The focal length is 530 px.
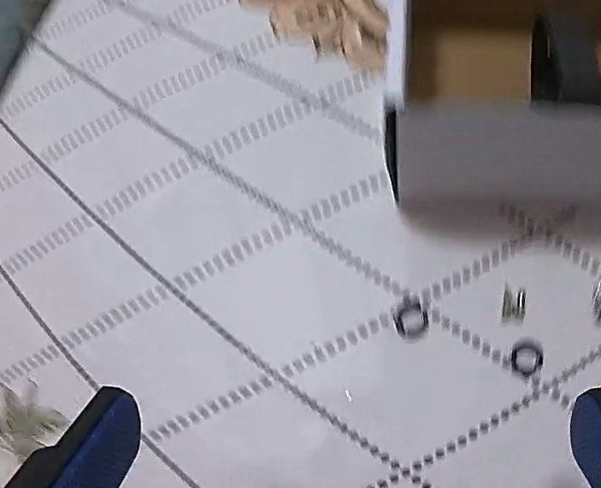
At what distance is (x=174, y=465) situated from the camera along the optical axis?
198 mm

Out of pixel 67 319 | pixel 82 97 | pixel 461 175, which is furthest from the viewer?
pixel 82 97

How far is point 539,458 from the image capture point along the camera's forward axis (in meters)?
0.174

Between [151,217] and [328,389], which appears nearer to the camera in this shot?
[328,389]

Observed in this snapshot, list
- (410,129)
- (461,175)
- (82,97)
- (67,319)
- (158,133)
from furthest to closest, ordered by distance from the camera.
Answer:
(82,97)
(158,133)
(67,319)
(461,175)
(410,129)

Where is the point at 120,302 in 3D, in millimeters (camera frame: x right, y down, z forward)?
(-83, 27, 233)

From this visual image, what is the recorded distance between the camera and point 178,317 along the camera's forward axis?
225 millimetres

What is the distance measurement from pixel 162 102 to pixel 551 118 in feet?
0.677

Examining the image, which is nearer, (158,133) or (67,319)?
(67,319)

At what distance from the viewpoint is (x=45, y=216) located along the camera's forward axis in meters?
0.262

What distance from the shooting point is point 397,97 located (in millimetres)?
166

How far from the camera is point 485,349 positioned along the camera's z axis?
0.643 feet

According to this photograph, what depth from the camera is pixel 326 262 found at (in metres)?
0.224

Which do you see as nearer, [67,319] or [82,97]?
[67,319]

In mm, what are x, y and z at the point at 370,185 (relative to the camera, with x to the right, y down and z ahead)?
(32, -27, 235)

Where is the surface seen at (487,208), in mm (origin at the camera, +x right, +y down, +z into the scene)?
(82, -16, 220)

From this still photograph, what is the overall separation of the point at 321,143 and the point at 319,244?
5.3 cm

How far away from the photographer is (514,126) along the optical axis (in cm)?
16.4

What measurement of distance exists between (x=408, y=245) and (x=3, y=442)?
21.4 cm

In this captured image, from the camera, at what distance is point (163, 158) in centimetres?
26.2

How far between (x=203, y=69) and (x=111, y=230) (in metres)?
0.106

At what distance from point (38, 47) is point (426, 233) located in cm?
30.3

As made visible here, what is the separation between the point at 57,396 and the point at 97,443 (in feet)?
0.487
